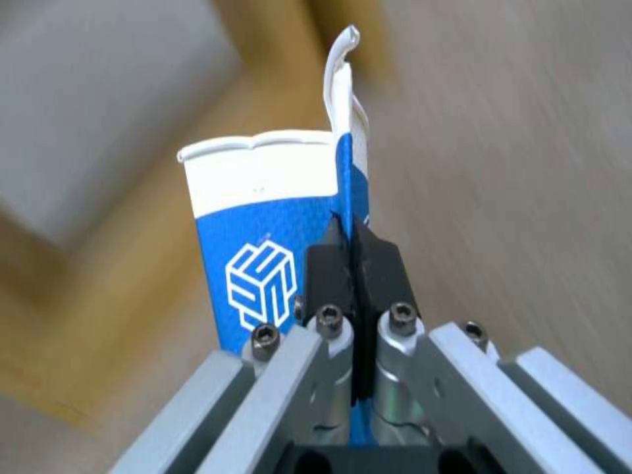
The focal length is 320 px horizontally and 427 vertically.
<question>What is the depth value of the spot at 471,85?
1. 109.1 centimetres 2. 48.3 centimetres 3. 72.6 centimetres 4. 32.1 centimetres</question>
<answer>4</answer>
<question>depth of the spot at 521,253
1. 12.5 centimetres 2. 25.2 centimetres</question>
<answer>2</answer>
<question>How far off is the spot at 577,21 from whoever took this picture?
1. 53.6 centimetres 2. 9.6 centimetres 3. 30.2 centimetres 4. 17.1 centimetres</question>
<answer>3</answer>
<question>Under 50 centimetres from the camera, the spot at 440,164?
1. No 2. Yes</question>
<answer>2</answer>
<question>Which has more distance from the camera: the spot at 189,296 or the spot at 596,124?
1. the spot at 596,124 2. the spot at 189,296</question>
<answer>2</answer>
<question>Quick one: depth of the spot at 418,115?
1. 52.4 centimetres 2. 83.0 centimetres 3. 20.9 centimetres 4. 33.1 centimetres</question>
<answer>4</answer>
